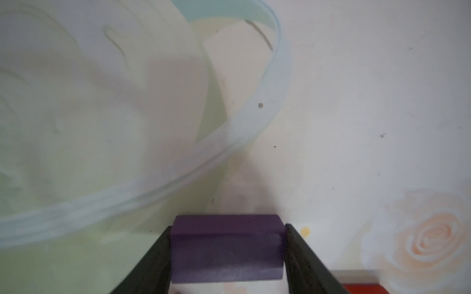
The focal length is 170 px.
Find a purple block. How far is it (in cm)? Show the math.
Pixel: (223, 248)
Edge pixels: (170, 249), (285, 247)
Size in pixels = √((285 − 170)² + (249 − 247)²) = 115 px
True size ≈ 5.8 cm
Depth = focal length × true size / size in pixels = 170 × 5.8 / 115 = 8.6 cm
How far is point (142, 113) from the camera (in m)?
0.088
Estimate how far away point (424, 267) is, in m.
0.113
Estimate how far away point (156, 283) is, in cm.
7.3
